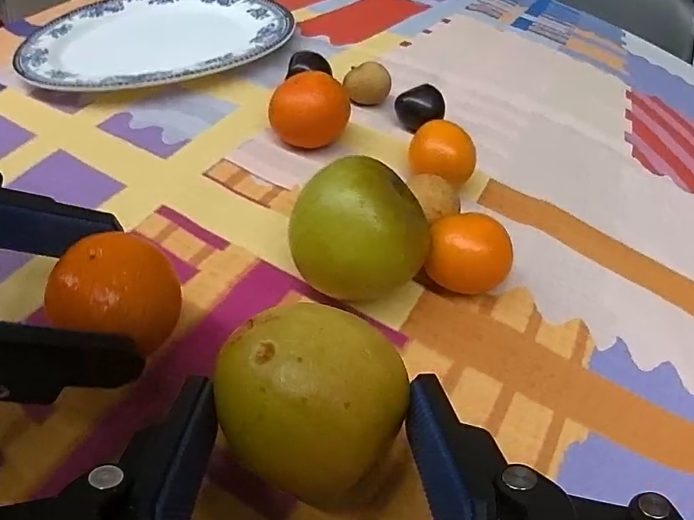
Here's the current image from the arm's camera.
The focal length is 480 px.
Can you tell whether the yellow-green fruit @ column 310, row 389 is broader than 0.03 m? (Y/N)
Y

